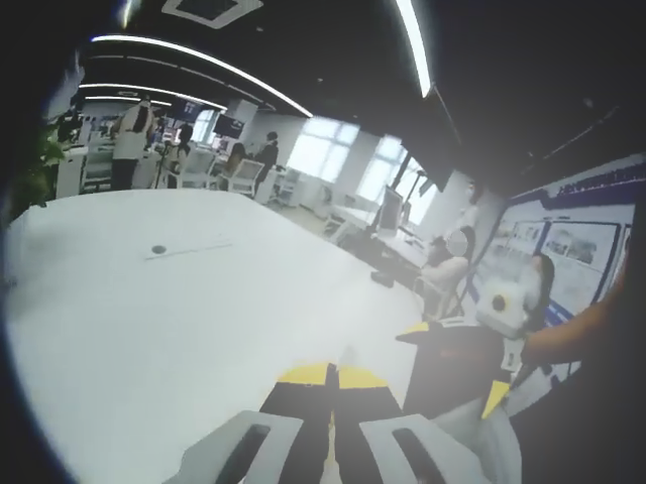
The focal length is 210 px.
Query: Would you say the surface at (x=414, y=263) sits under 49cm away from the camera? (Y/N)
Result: N
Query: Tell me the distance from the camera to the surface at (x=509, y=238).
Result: about 239.7cm
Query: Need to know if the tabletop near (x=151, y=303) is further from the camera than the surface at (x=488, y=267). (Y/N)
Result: N
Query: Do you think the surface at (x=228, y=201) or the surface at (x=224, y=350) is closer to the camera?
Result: the surface at (x=224, y=350)
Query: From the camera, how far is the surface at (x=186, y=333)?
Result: about 25.5cm
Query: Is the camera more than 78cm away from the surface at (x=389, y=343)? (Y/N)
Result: N
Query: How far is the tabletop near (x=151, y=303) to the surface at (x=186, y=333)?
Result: about 9.1cm
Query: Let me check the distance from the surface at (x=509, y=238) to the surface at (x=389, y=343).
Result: about 322.4cm
